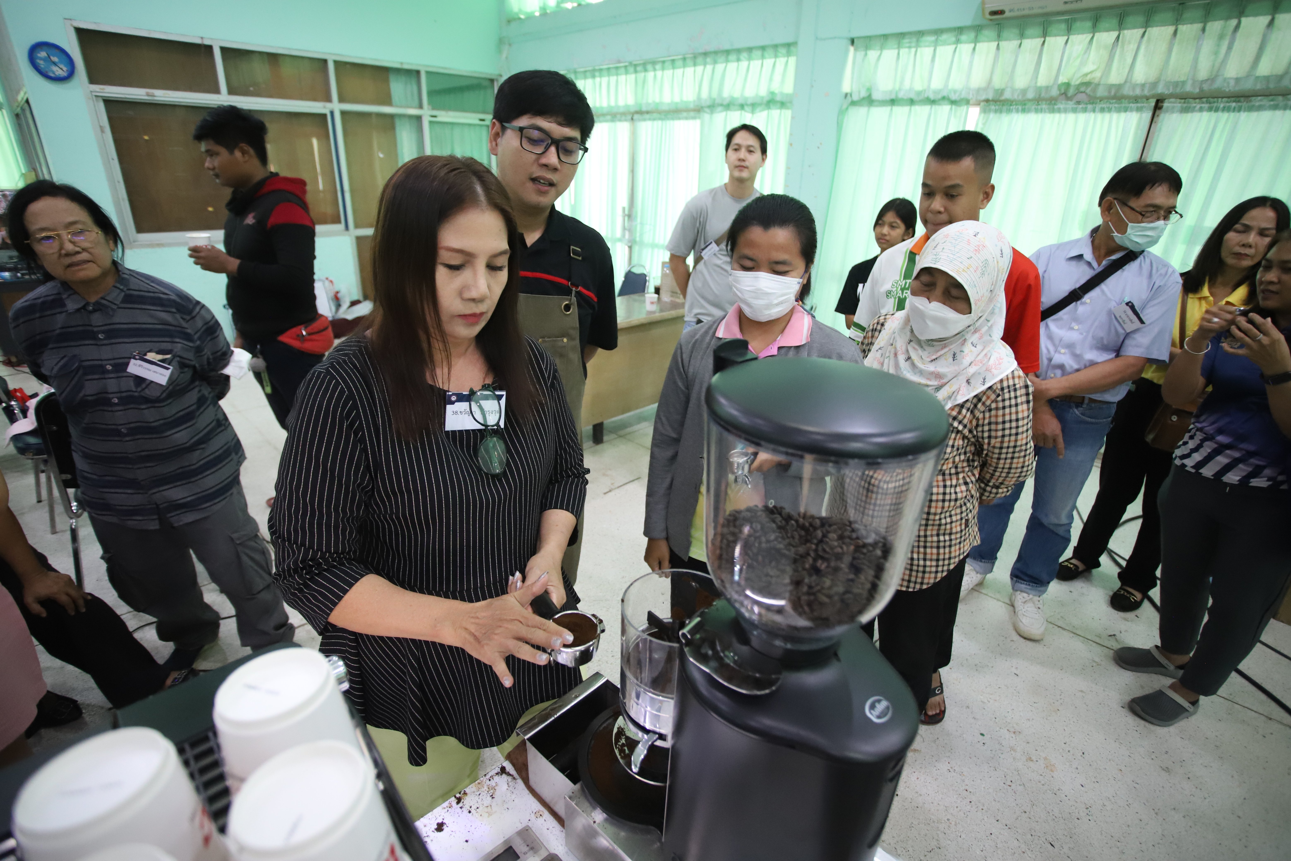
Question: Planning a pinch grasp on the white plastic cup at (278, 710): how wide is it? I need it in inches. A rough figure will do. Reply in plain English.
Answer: The estimated width of the white plastic cup at (278, 710) is 3 inches.

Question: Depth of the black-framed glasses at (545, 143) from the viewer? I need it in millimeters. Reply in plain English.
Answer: From the viewpoint of this photo, the black-framed glasses at (545, 143) is 1208 millimeters away.

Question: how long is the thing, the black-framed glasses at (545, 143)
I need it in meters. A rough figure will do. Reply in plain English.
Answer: At its longest, the black-framed glasses at (545, 143) measures roughly 0.15 meters.

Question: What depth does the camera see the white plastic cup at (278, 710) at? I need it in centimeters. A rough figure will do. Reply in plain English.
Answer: The white plastic cup at (278, 710) has a depth from the camera of 44 centimeters.

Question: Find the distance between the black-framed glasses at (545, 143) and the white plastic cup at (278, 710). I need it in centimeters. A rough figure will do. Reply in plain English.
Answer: Between the black-framed glasses at (545, 143) and the white plastic cup at (278, 710), the distance is 102 centimeters.

